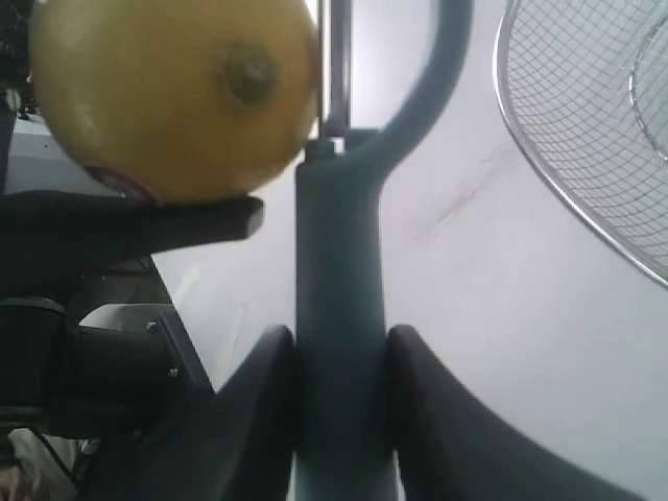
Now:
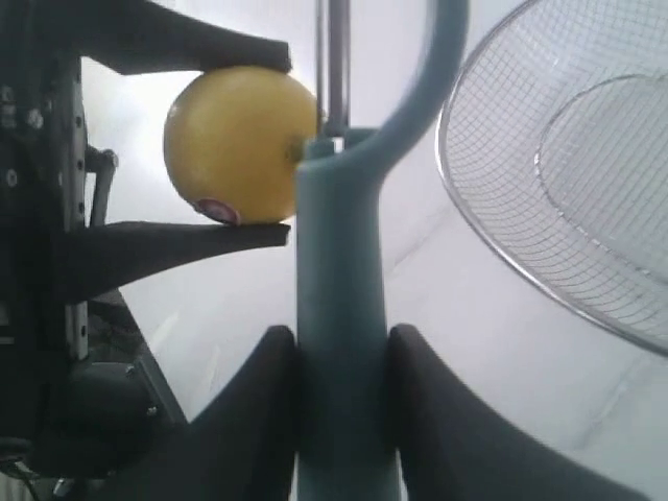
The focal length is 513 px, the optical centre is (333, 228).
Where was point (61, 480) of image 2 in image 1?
[85, 440]
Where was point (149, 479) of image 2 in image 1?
on the gripper
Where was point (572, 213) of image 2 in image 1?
out of view
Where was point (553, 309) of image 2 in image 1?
[648, 287]
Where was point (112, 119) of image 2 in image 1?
hidden
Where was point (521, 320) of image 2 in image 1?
[602, 299]
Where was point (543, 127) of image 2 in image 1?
[642, 40]
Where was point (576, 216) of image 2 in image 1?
out of view
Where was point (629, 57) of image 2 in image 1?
out of view
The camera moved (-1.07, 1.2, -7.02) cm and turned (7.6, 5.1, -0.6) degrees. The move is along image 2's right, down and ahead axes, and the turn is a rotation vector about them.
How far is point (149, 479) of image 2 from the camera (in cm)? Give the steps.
Match in image 1: it moves with the camera, so can't triangulate
Estimated depth ≈ 6.3 cm
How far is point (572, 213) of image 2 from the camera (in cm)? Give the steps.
Match in image 1: out of view, so can't triangulate
Estimated depth ≈ 33.7 cm
